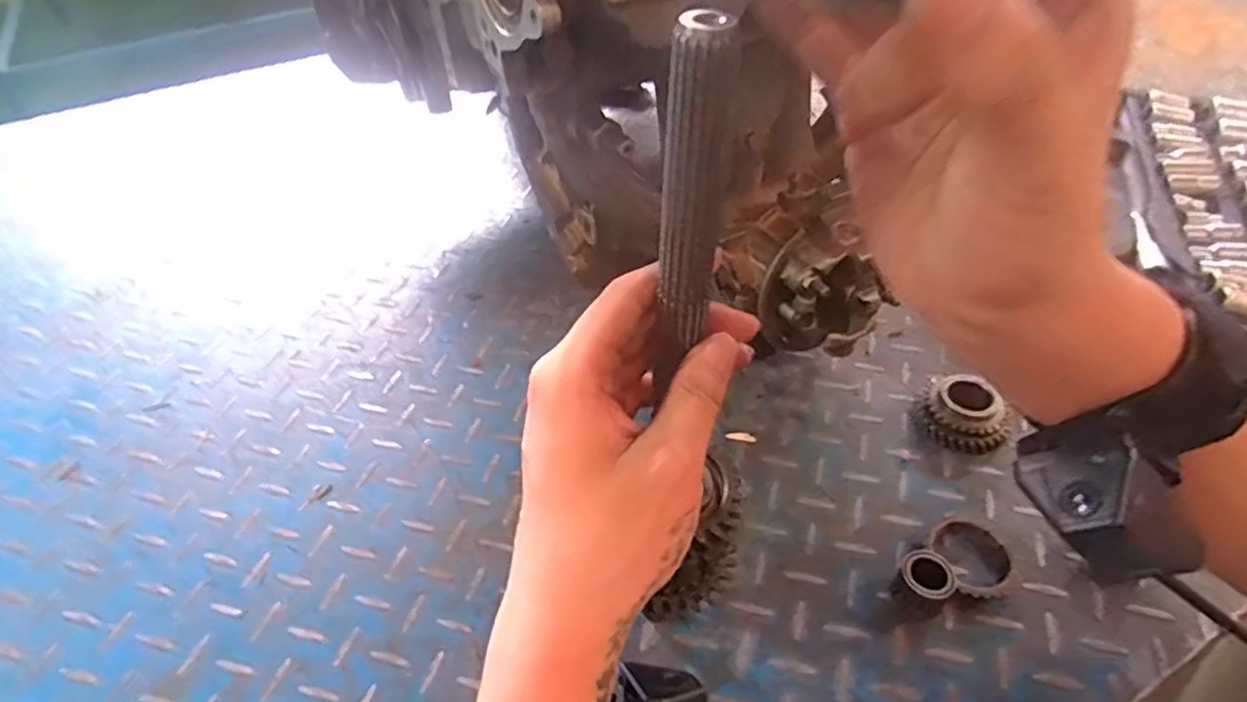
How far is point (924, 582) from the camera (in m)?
0.390
